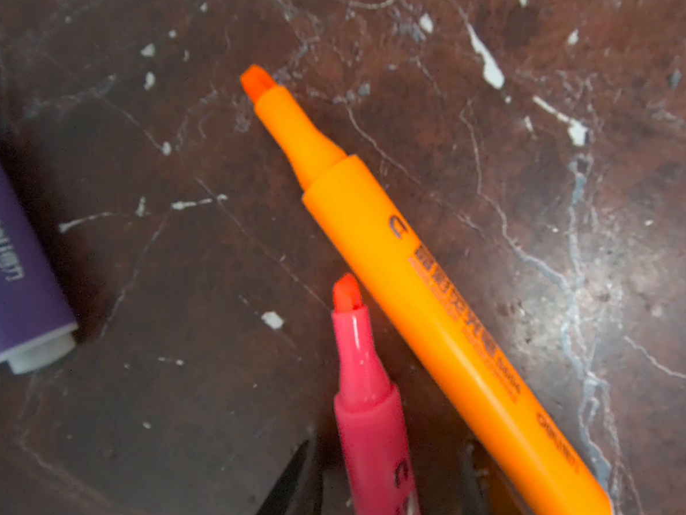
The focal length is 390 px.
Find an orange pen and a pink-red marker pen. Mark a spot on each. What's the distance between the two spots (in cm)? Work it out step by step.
Orange pen: pixel (370, 233), depth ≈ 7.9 cm
Pink-red marker pen: pixel (366, 401), depth ≈ 8.4 cm
Offset in the image plane ≈ 3.4 cm
Depth offset = 8.4 - 7.9 = 0.5 cm
Total distance = √(offset in the image plane² + depth offset²) = √(3.4² + 0.5²) = 3.4 cm
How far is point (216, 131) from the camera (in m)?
0.090
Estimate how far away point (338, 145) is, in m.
0.089
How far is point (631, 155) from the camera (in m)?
0.086
